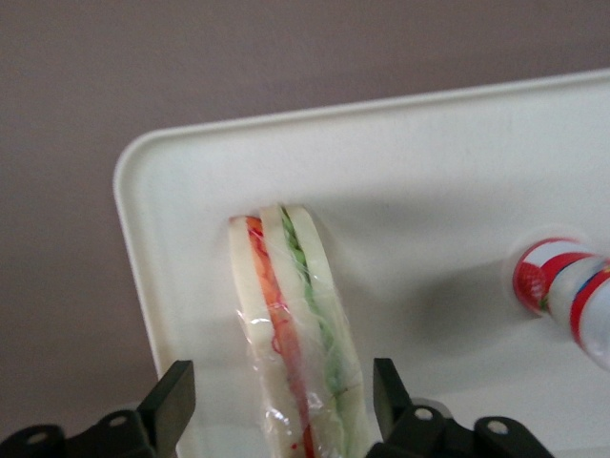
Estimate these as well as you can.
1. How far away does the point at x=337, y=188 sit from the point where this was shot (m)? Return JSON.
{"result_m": 0.219}
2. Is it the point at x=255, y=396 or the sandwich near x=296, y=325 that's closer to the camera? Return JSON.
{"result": "sandwich near x=296, y=325"}
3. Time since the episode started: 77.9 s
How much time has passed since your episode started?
77.9 seconds have passed since the episode started.
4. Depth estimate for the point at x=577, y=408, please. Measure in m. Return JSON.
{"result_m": 0.251}
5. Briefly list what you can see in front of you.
Wrapped sandwich, red-and-white cylindrical item, pale tray, black gripper jaws
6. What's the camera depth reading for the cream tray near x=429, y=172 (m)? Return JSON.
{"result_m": 0.217}
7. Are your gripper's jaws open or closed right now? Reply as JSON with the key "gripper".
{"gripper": "open"}
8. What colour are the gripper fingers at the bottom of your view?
The gripper fingers are black.
